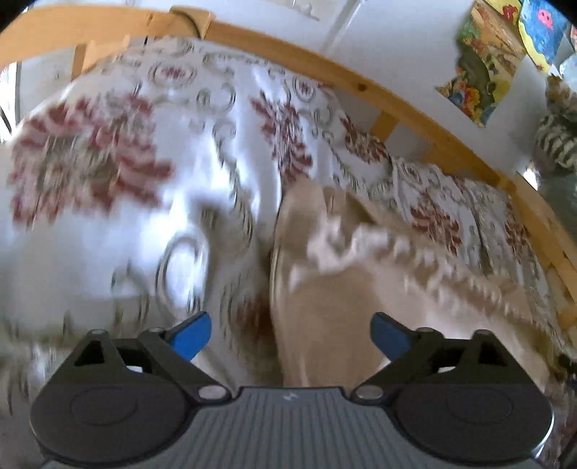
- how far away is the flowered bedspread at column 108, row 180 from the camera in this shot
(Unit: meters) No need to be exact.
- Around 0.15 meters
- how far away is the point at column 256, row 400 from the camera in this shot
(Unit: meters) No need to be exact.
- Around 0.06 meters
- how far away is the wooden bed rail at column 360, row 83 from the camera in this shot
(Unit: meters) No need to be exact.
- Around 0.52 meters
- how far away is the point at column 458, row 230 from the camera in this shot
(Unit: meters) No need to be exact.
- Around 0.52 meters
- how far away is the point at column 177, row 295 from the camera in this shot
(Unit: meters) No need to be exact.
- Around 0.16 meters
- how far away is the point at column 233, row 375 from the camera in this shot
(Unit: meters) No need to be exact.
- Around 0.17 meters
